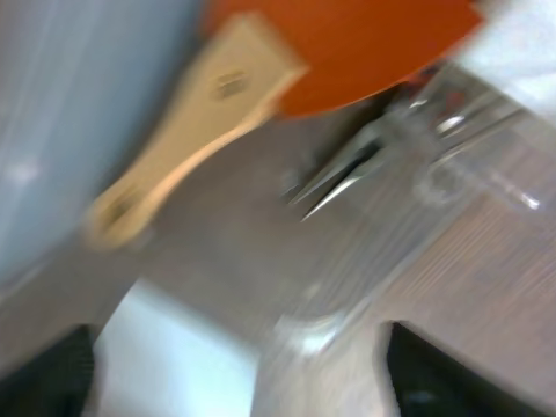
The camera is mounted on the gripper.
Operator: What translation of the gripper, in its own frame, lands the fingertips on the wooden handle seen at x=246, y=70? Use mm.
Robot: right 2mm, up 56mm, forward 88mm
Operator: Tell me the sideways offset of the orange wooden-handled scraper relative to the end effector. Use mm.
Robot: right 23mm
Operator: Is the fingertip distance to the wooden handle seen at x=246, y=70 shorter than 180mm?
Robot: yes
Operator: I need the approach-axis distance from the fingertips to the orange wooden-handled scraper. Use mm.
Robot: 84mm
